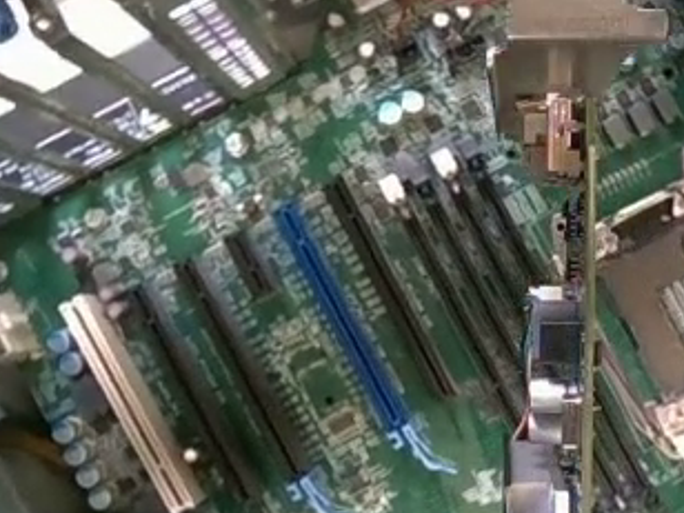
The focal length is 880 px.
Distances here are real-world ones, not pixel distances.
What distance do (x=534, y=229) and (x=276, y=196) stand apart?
3.78 inches

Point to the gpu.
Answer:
[560, 380]

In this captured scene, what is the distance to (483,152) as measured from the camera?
321mm

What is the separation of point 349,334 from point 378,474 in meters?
0.054

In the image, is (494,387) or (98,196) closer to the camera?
(494,387)

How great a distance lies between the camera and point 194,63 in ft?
0.917

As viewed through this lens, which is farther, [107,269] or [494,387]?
[107,269]

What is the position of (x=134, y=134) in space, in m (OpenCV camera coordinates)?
(-0.071, -0.042, 0.321)

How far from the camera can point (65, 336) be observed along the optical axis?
0.334 metres

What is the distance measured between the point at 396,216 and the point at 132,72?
0.340ft

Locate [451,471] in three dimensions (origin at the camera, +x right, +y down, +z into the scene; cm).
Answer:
(4.1, 8.0, 31.7)

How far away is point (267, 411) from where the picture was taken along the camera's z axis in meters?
0.319

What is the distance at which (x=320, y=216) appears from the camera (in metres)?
0.330

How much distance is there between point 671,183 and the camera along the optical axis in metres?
0.308

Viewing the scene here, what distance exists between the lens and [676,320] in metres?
0.310

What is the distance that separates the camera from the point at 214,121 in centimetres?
33.9

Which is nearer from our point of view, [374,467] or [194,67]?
[194,67]

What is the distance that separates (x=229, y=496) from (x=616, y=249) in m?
0.170
